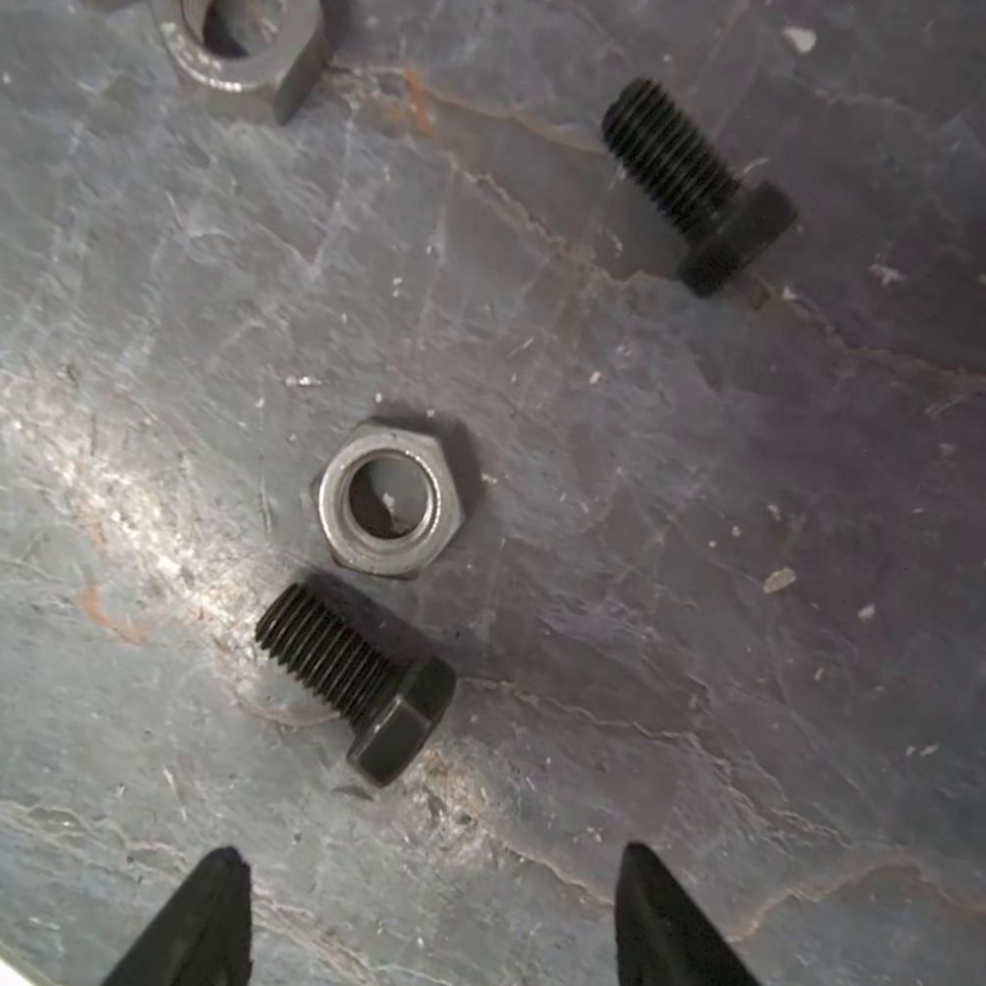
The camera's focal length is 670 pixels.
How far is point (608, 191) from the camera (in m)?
0.116
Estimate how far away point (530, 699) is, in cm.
13.1
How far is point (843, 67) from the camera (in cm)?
11.4
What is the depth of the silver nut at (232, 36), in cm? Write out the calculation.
Real span ≈ 2.4 cm
Opposite edges: (160, 36), (325, 36)
Span in pixels = 325 - 160 = 165 px
Depth = focal length × real span / span in pixels = 670 × 2.4 / 165 = 9.7 cm
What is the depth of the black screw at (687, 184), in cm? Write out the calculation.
Real span ≈ 3.2 cm
Opposite edges: (614, 101), (751, 258)
Span in pixels = √((751 - 614)² + (258 - 101)²) = 208 px
Depth = focal length × real span / span in pixels = 670 × 3.2 / 208 = 10.3 cm
